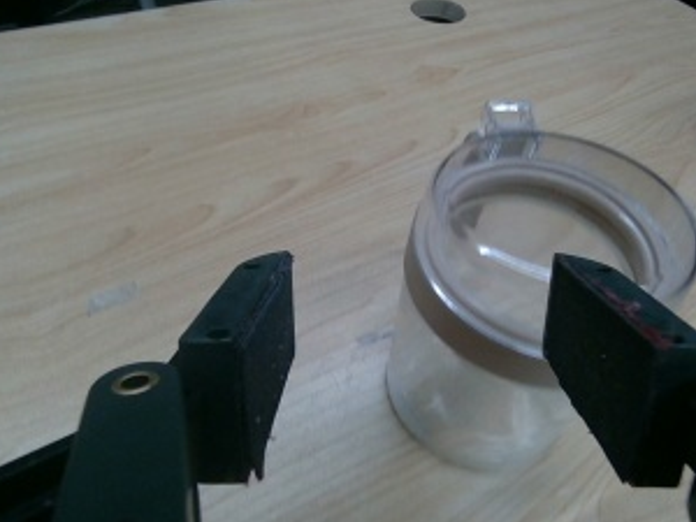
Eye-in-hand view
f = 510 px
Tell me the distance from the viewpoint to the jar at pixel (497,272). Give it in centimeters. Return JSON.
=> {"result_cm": 13}
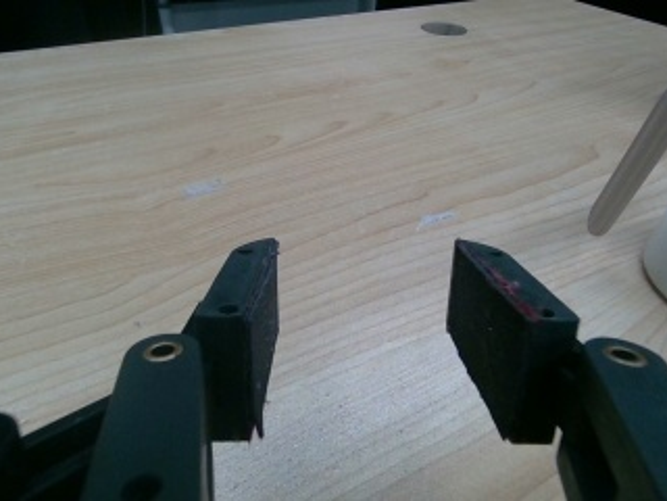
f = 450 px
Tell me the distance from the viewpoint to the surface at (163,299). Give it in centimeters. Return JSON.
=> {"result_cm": 18}
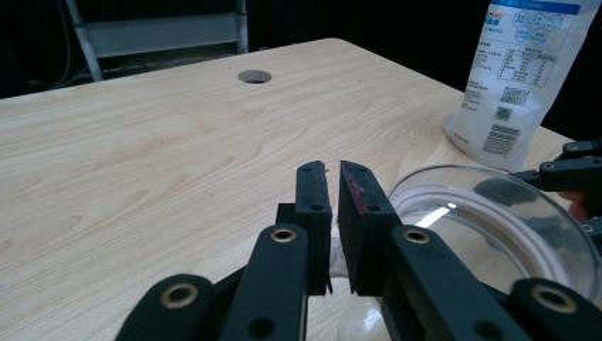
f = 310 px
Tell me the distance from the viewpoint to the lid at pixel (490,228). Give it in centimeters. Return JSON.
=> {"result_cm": 13}
